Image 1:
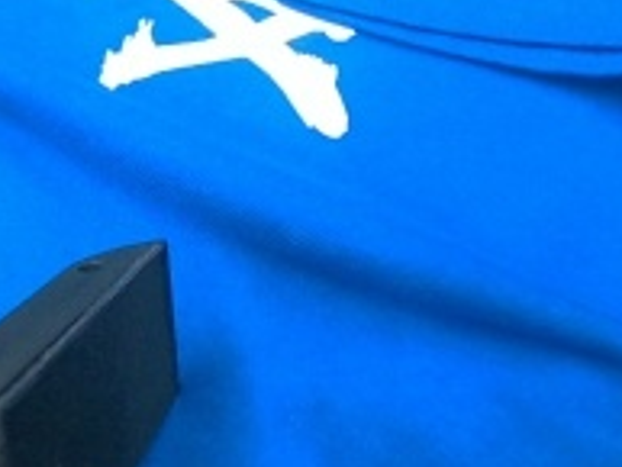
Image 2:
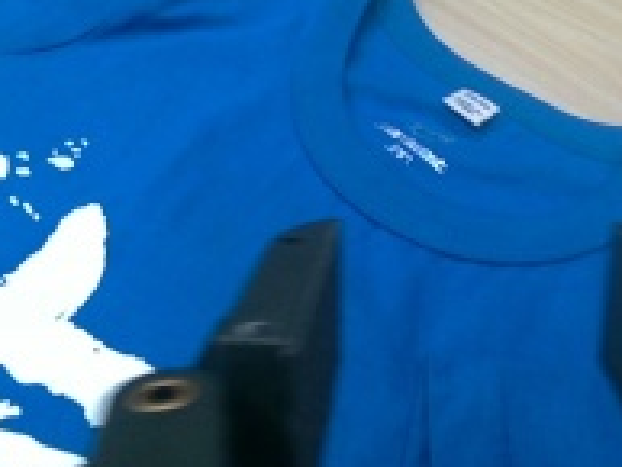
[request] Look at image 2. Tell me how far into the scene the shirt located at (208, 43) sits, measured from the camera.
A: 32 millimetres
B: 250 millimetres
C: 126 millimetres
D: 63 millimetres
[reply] B: 250 millimetres
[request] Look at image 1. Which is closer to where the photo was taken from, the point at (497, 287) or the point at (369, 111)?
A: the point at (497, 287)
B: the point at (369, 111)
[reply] A: the point at (497, 287)
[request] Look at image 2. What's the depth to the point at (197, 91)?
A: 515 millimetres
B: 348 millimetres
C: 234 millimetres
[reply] C: 234 millimetres
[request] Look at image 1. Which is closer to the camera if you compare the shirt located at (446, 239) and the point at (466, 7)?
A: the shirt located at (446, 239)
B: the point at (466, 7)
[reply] A: the shirt located at (446, 239)
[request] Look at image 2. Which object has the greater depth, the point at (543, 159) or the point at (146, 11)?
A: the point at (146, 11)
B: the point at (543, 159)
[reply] A: the point at (146, 11)
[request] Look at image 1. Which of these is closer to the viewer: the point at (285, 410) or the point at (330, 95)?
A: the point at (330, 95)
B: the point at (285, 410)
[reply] B: the point at (285, 410)
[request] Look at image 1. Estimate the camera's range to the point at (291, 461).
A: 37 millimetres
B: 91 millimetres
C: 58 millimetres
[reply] B: 91 millimetres
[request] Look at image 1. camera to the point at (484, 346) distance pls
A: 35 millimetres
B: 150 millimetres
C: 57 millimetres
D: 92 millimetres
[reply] D: 92 millimetres
